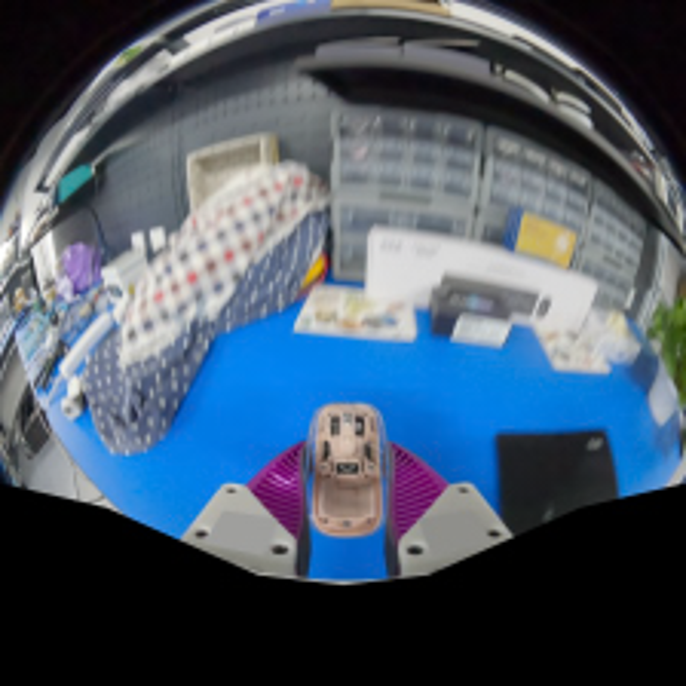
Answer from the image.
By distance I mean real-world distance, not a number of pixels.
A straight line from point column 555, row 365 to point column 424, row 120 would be 51.8 cm long.
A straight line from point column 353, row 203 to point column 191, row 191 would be 47.8 cm long.
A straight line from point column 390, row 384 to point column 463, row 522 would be 30.1 cm long.
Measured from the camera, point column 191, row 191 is 57.0 cm away.
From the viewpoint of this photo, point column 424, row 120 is 34.2 cm away.
